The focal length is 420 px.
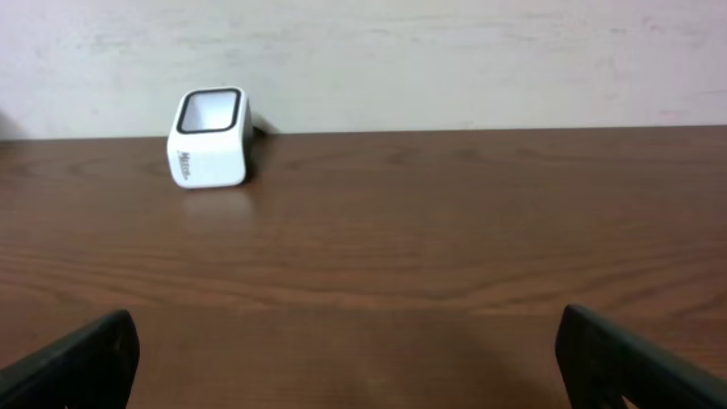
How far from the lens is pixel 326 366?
0.282 m

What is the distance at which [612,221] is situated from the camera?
40.3 cm

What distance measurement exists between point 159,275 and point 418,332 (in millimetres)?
234

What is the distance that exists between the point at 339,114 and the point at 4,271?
43.1cm

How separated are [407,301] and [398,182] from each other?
18.2 centimetres

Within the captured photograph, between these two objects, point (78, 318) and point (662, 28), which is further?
point (662, 28)

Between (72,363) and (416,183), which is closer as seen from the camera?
(72,363)

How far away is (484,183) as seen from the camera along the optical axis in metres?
0.468

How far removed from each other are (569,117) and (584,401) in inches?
22.99

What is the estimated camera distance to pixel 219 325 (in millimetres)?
314

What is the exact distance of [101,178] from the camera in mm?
530

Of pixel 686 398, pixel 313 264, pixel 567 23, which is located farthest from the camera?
pixel 567 23

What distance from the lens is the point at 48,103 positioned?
1.971ft

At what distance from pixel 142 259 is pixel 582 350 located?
39.1 centimetres

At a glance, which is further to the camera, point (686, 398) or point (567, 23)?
point (567, 23)

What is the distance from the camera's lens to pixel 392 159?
52.9 centimetres

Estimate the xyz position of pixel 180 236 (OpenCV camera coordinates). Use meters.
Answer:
(-0.186, 0.032, 0.413)

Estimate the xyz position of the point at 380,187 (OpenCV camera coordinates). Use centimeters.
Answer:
(1.8, -1.9, 47.3)

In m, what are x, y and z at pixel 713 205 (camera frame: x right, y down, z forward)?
(0.340, 0.001, 0.421)

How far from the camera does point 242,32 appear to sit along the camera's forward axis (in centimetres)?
55.1

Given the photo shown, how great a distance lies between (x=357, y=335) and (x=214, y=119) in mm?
325

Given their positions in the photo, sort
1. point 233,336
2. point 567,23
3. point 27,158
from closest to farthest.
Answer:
point 233,336
point 567,23
point 27,158

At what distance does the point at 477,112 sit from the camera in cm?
59.5
